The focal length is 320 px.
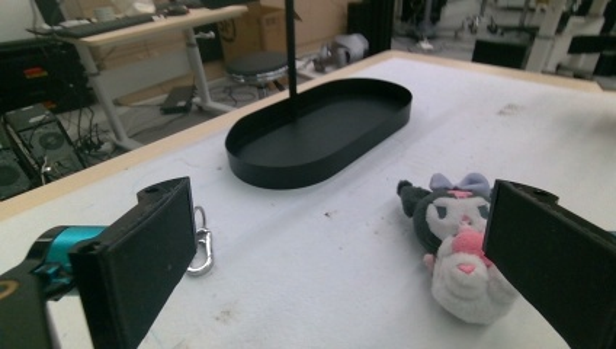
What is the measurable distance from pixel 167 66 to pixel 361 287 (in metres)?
1.963

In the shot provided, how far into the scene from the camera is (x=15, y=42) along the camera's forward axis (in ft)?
6.661

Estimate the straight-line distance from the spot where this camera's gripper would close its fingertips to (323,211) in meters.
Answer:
0.200

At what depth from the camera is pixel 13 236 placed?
12.19 inches

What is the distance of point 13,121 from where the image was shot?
4.488 feet

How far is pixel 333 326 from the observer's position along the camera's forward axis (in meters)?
0.215

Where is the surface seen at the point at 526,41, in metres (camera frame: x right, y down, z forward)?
(1.329, -0.809, 1.903)

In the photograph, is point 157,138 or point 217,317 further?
point 157,138

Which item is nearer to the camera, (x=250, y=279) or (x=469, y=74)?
(x=250, y=279)

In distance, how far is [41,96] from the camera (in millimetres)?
2210

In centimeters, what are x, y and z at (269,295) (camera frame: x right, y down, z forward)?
(-2.9, 9.2, 23.8)

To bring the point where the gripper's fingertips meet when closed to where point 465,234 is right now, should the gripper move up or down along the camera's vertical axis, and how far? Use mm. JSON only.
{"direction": "down", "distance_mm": 32}

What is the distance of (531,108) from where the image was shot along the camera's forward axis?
468 mm

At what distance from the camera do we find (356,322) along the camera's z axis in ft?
0.712

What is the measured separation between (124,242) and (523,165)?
0.404 metres

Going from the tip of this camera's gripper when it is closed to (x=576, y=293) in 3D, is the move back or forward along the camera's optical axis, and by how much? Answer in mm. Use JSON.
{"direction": "back", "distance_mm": 46}

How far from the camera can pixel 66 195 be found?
0.361 m

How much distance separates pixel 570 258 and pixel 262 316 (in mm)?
199

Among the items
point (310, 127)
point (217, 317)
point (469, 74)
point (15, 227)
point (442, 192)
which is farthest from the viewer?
point (469, 74)

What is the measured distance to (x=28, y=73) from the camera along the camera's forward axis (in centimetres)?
210.9

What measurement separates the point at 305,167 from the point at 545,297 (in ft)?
0.864

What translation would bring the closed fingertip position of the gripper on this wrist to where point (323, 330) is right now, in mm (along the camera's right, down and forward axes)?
(1, 99, 100)

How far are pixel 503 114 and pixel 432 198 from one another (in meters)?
0.301

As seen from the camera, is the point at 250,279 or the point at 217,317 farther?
the point at 250,279

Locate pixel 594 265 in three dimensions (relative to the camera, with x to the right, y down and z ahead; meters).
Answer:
(0.058, 0.018, 0.063)

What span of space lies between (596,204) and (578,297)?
0.312m

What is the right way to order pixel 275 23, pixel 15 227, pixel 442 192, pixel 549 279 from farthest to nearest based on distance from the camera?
pixel 275 23 → pixel 15 227 → pixel 442 192 → pixel 549 279
